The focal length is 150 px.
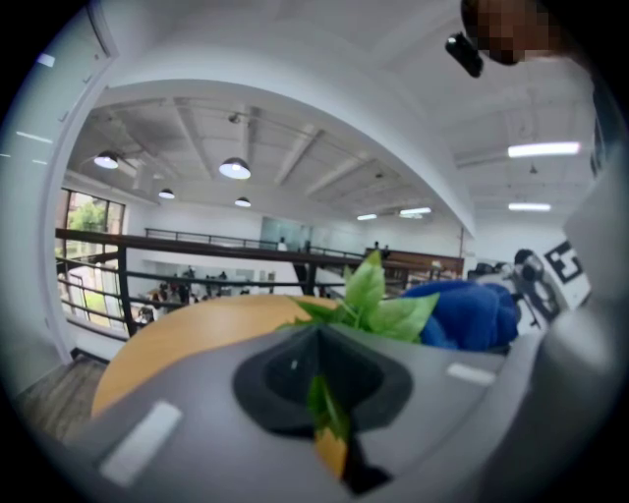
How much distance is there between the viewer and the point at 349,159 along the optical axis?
3740 millimetres

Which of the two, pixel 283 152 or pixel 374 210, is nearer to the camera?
pixel 283 152

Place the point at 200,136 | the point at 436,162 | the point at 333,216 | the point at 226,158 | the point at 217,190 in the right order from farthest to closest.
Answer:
1. the point at 333,216
2. the point at 217,190
3. the point at 226,158
4. the point at 200,136
5. the point at 436,162

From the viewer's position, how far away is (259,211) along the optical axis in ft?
19.787

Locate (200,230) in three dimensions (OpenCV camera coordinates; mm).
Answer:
(-4551, -842, 5030)

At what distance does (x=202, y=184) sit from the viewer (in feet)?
15.720

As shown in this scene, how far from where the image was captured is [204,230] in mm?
5106

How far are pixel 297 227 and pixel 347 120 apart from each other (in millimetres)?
6100

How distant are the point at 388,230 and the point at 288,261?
6968 millimetres

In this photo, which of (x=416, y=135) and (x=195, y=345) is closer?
(x=195, y=345)

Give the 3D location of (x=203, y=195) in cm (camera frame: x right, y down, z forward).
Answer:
(-443.1, -225.6, 488.5)

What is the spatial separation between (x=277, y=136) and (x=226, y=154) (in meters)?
1.896

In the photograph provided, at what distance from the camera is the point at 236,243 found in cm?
569.0

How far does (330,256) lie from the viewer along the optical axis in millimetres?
1157

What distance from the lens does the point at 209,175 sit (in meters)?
4.447

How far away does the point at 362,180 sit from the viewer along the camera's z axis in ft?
14.889

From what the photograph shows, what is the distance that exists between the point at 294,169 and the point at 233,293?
7.155 m

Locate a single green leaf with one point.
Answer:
(316, 400)
